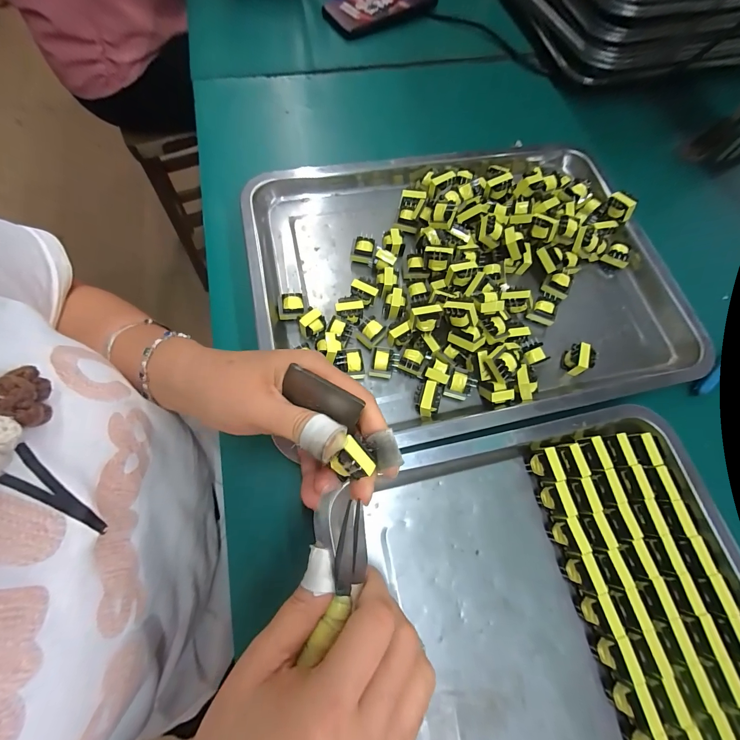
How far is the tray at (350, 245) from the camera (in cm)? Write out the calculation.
Edges: (256, 334), (676, 280)
True size ≈ 38.7 cm
Size in pixels = √((676 - 256)² + (334 - 280)²) = 423 px
Focal length ≈ 330 px
Depth = focal length × true size / size in pixels = 330 × 38.7 / 423 = 30.2 cm
